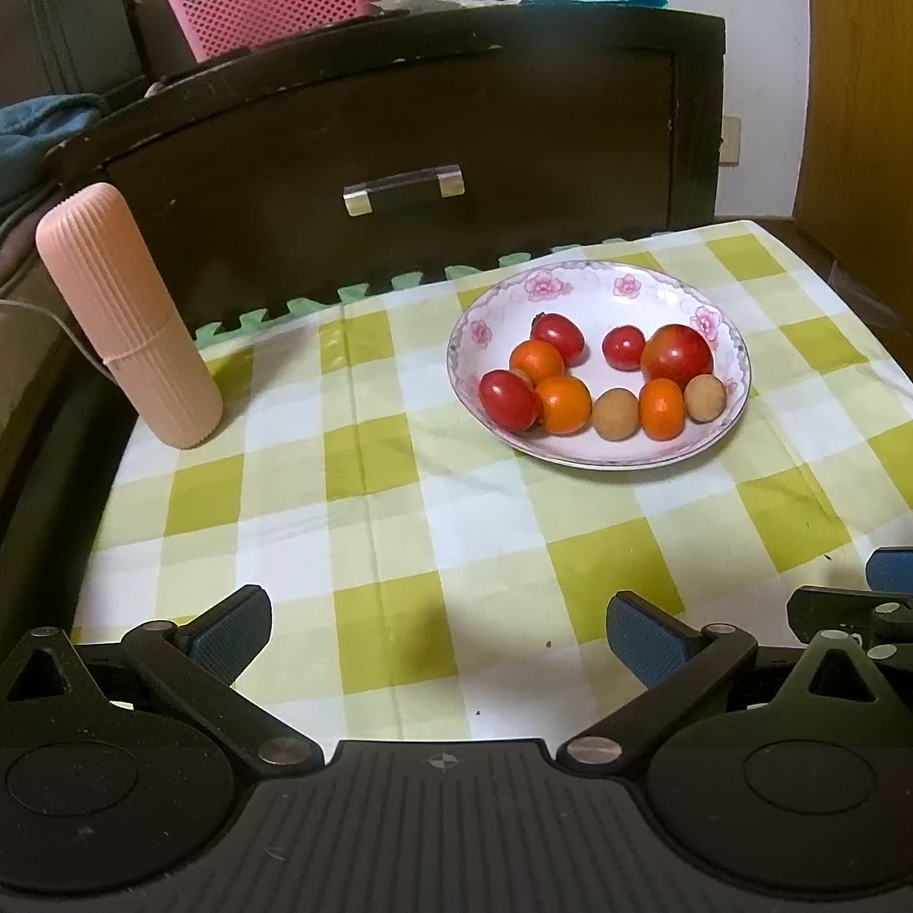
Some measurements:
Considering only the image's vertical axis, the way the cloth near (442,575) lies from the red fruit near (675,353) is down.
In this picture, the red tomato near (512,404) is positioned, with respect to the red fruit near (675,353), to the left.
The cloth near (442,575), as compared with the red fruit near (675,353), is found further to the left in the image.
Looking at the image, the cloth near (442,575) is positioned relative to the red tomato near (512,404) in this vertical direction: down.
